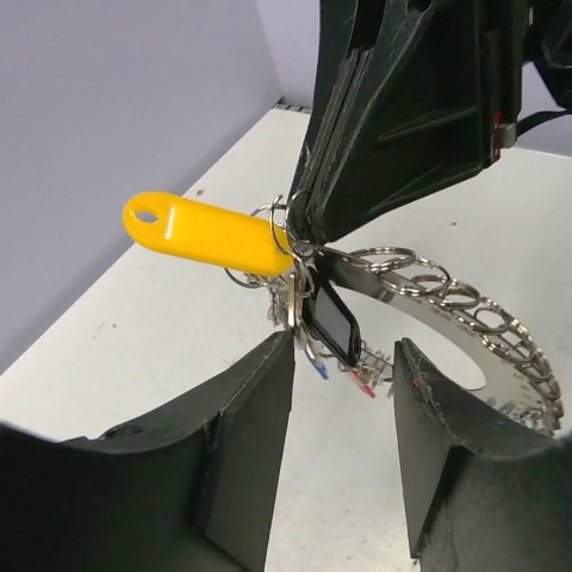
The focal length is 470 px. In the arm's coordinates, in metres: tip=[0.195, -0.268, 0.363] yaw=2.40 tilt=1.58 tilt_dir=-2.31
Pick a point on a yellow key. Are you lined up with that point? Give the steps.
Yellow key: pixel (173, 225)
Going straight down, the gripper lands at: (343, 351)
Error right in the picture ≈ -0.042 m
Error up in the picture ≈ 0.017 m
Picture right, in the arm's axes = (cos(yaw), sin(yaw)) = (cos(2.40), sin(2.40)) = (-0.737, 0.675)
Picture up, in the arm's axes = (-sin(yaw), cos(yaw)) = (-0.675, -0.737)
Move = error right * picture right + error up * picture up = -0.042 * (-0.737, 0.675) + 0.017 * (-0.675, -0.737) = (0.019, -0.041) m
Goal = tip + move = (0.195, -0.268) + (0.019, -0.041) = (0.214, -0.309) m
Distance to move = sqrt(0.019^2 + (-0.041)^2) = 0.045 m
Lined up (within 0.02 m)? 0.045 >= 0.02, so no
